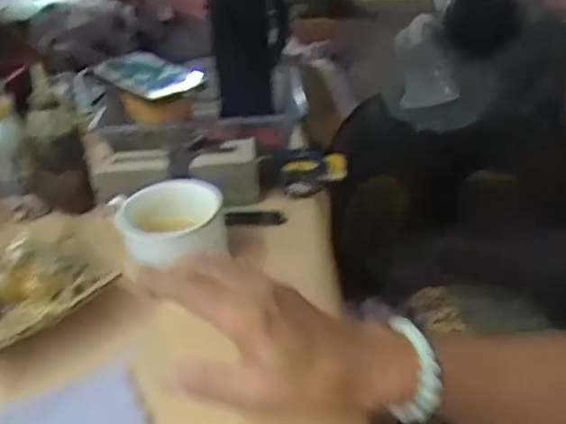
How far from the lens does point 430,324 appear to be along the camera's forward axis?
25.30 inches

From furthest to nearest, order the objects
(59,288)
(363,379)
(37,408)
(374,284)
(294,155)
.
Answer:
(374,284) > (294,155) > (59,288) > (37,408) > (363,379)

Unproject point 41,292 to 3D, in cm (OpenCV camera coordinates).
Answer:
(-18.0, 6.0, 39.9)

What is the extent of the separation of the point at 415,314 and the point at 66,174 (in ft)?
1.380

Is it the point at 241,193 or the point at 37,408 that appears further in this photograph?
the point at 241,193

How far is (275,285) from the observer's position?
0.313m

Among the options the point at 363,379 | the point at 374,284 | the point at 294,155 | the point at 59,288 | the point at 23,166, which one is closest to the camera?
the point at 363,379

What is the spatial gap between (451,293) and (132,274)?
0.488 m

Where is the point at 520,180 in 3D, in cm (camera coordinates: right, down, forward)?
(62.1, -8.3, 148.4)

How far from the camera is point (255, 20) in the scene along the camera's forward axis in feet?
2.103

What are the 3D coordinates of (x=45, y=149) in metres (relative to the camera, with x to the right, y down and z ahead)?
(-0.231, -0.061, 0.522)

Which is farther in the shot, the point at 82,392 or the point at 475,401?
the point at 82,392

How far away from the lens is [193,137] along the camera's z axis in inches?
24.73

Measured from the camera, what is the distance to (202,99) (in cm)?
62.6

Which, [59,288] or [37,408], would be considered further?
[59,288]

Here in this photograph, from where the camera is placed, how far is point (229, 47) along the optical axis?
2.287ft

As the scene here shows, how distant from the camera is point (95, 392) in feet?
1.166

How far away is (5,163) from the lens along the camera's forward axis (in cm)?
53.0

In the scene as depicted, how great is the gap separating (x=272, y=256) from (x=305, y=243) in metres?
0.035

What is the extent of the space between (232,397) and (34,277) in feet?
0.643

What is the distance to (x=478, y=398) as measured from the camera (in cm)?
31.7

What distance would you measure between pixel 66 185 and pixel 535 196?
1363 mm

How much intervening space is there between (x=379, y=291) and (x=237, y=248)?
0.826 feet
